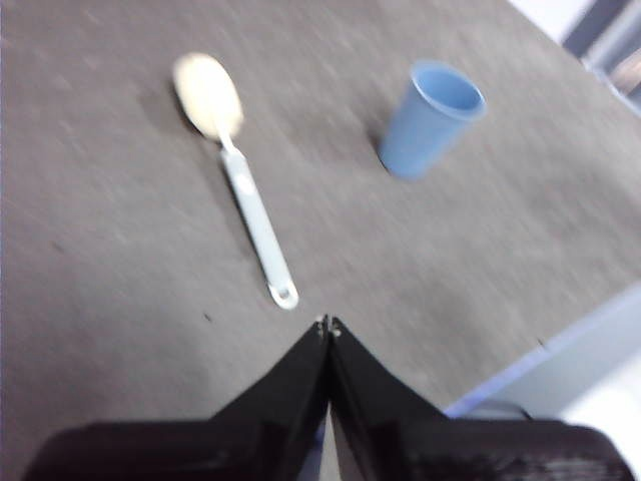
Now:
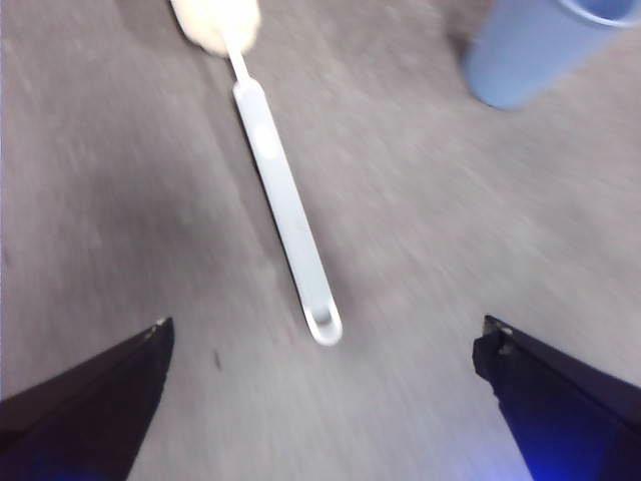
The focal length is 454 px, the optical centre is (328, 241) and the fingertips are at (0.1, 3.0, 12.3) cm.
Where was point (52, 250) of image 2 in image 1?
[92, 245]
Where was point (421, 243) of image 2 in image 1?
[352, 252]
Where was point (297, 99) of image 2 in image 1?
[265, 166]
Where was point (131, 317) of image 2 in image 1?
[146, 286]
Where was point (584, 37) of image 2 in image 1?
[448, 128]
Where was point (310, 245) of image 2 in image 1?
[275, 248]
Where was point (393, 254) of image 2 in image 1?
[332, 258]
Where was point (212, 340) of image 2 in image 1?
[205, 304]
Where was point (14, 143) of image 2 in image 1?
[67, 182]
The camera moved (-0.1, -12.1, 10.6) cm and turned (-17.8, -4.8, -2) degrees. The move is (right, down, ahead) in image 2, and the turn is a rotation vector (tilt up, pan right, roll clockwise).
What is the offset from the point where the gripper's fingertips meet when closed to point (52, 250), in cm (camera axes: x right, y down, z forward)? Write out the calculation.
In image 1: (92, 245)
Lens distortion: small
Corrected for the turn = (92, 245) rotated by (17.8, 4.8, 2) degrees = (131, 94)
Disparity in y = 94 − 250 = -156 px
Pixels from centre = 94 − 241 = -147 px
Depth = (focal length × move down − pixels from centre × move ahead) ÷ disparity = (454 × (-12.1) − (-147) × 10.6) ÷ (-156) = (-5493.4 − (-1558.2)) ÷ (-156) = -3935.2 ÷ (-156) = 25.2 cm
Right of the camera = (x − centre x) × depth ÷ focal length = (52 − 328) × 25.2 ÷ 454 = -15.3 cm
Down from the camera = (y − centre y) × depth ÷ focal length = (250 − 241) × 25.2 ÷ 454 = 0.5 cm
From the fingertips = (right, down, depth) − fingertips = (-15.3, 0.5, 25.2) − (0.1, 3.0, 12.3) = (-15.4, -2.5, 12.9) cm
If I closed now, would that point be between the fingertips? no
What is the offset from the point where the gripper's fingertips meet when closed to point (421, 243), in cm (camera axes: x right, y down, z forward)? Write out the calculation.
In image 1: (352, 252)
Lens distortion: small
Corrected for the turn = (352, 252) rotated by (17.8, 4.8, 2) degrees = (395, 108)
Disparity in y = 108 − 243 = -135 px
Pixels from centre = 108 − 241 = -133 px
Depth = (focal length × move down − pixels from centre × move ahead) ÷ disparity = (454 × (-12.1) − (-133) × 10.6) ÷ (-135) = (-5493.4 − (-1409.8)) ÷ (-135) = -4083.6 ÷ (-135) = 30.2 cm
Right of the camera = (x − centre x) × depth ÷ focal length = (421 − 328) × 30.2 ÷ 454 = 6.2 cm
Down from the camera = (y − centre y) × depth ÷ focal length = (243 − 241) × 30.2 ÷ 454 = 0.1 cm
From the fingertips = (right, down, depth) − fingertips = (6.2, 0.1, 30.2) − (0.1, 3.0, 12.3) = (6.1, -2.9, 17.9) cm
If I closed now, would that point be between the fingertips? no
